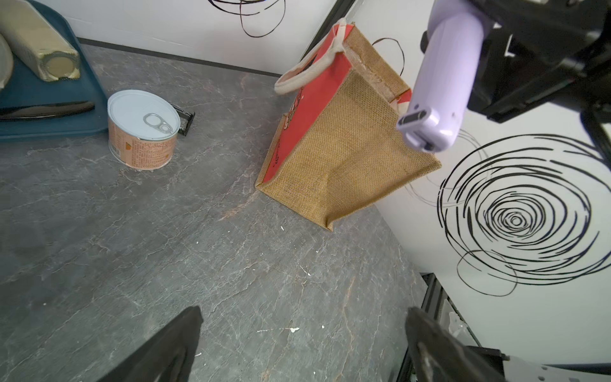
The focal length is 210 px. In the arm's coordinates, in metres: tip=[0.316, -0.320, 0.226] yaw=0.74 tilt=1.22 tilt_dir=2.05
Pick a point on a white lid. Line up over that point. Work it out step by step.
White lid: at (132, 105)
Spot straight below the gripper: (188, 350)
Gap right in the image: about -0.152 m
Gap up in the image: about 0.225 m
Image right, in the arm's axes = (cos(yaw), sin(yaw)) = (cos(0.74), sin(0.74)) = (0.738, 0.674)
Image up, in the arm's axes = (-sin(yaw), cos(yaw)) = (-0.674, 0.738)
Move = gap right * image right + gap up * image up = -0.152 * (0.738, 0.674) + 0.225 * (-0.674, 0.738) = (-0.264, 0.064) m
Target = tip + move = (0.316, -0.320) + (-0.264, 0.064) = (0.052, -0.256) m
Distance to move = sqrt((-0.264)^2 + 0.064^2) = 0.272 m
Lined up before moving (within 0.02 m)? 0.272 >= 0.02, so no
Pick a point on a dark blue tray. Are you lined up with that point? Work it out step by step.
Dark blue tray: at (94, 122)
Spot straight below the gripper: (188, 350)
Gap right in the image: about -0.191 m
Gap up in the image: about 0.224 m
Image right, in the arm's axes = (cos(yaw), sin(yaw)) = (cos(0.74), sin(0.74)) = (0.738, 0.674)
Image up, in the arm's axes = (-sin(yaw), cos(yaw)) = (-0.674, 0.738)
Move = gap right * image right + gap up * image up = -0.191 * (0.738, 0.674) + 0.224 * (-0.674, 0.738) = (-0.292, 0.037) m
Target = tip + move = (0.316, -0.320) + (-0.292, 0.037) = (0.024, -0.283) m
Distance to move = sqrt((-0.292)^2 + 0.037^2) = 0.294 m
Lined up (within 0.02 m)? 0.294 >= 0.02, so no
